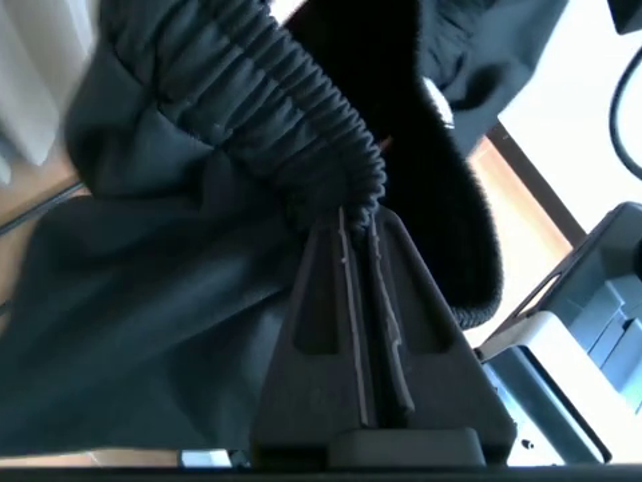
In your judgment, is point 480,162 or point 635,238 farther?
point 480,162

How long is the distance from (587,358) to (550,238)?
54.27 inches

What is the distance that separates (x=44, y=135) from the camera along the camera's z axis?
1081mm

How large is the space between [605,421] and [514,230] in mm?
1297

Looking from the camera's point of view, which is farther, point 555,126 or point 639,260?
point 555,126

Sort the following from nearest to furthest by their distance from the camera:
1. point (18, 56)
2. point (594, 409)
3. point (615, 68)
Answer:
point (594, 409) < point (18, 56) < point (615, 68)

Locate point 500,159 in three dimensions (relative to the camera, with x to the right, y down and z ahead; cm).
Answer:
(69.6, -31.3, 168.3)

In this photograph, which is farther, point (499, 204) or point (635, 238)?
point (499, 204)

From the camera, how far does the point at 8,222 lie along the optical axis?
3.629 feet

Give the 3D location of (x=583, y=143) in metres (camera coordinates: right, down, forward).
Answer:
(0.863, -0.318, 1.420)

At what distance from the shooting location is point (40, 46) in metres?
0.831

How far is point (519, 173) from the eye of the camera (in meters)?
1.667

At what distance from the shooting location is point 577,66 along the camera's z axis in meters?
1.272

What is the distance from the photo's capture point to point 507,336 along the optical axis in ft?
1.458

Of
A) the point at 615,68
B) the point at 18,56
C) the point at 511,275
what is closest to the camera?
the point at 18,56

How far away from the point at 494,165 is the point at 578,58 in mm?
481

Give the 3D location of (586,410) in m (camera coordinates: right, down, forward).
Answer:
(0.258, 0.165, 0.419)

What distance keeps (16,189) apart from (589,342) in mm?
1293

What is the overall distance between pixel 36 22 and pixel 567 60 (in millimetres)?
1345

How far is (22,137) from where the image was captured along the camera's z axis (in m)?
0.991

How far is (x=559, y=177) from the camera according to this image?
1562 millimetres

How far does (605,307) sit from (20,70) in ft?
3.446

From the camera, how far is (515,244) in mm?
1606
